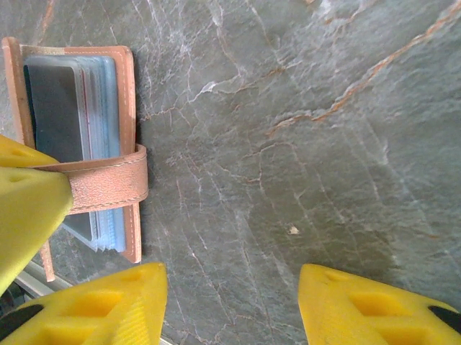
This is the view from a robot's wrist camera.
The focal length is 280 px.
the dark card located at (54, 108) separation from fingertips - 0.10 m.
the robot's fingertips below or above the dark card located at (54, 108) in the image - Below.
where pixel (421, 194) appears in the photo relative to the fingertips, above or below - Above.
